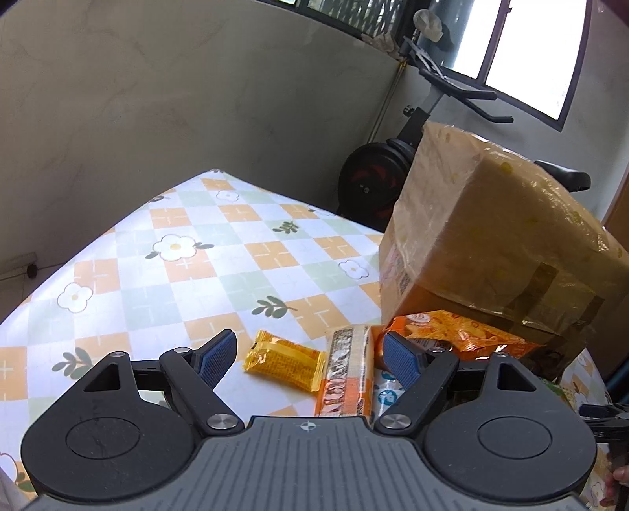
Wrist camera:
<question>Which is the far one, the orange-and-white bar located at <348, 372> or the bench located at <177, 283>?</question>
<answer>The bench</answer>
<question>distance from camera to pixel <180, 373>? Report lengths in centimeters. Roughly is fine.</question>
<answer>8 cm</answer>
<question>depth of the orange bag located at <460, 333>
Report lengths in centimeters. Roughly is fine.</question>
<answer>20 cm</answer>
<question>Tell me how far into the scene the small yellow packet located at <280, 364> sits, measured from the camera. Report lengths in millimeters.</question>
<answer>234 mm</answer>
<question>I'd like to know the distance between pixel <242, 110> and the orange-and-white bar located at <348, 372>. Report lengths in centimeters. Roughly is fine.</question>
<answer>104 cm</answer>
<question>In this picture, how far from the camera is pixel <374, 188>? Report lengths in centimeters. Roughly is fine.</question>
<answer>130 cm</answer>
